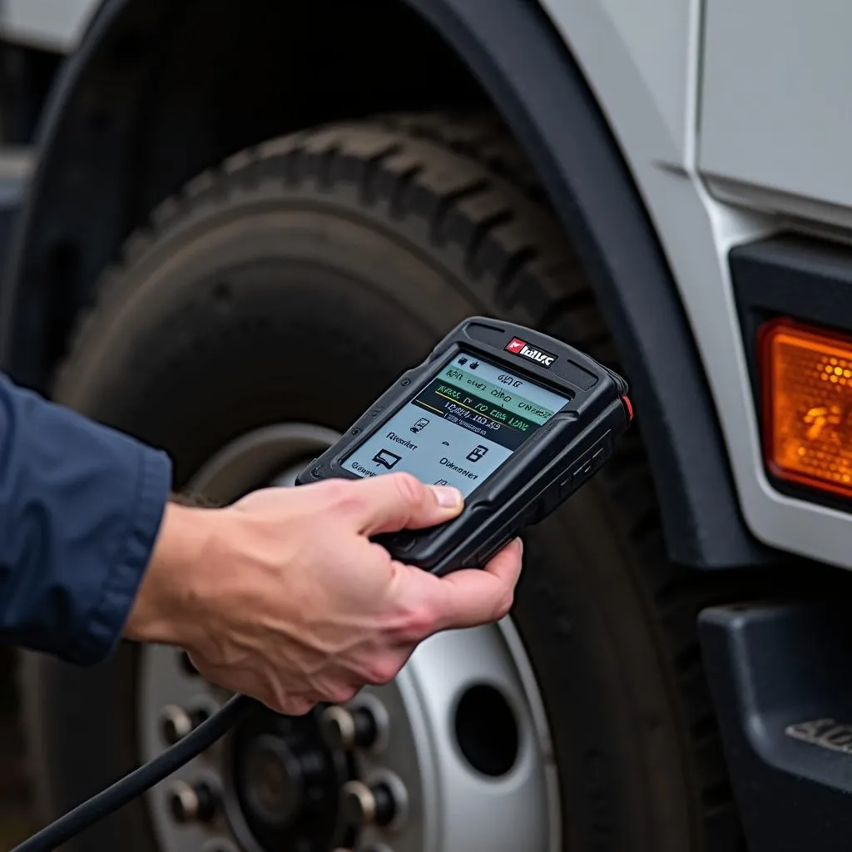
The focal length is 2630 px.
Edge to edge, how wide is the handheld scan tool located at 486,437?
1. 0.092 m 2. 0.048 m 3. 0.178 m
1. 0.092 m
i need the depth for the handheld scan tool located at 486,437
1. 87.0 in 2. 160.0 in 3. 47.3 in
3. 47.3 in
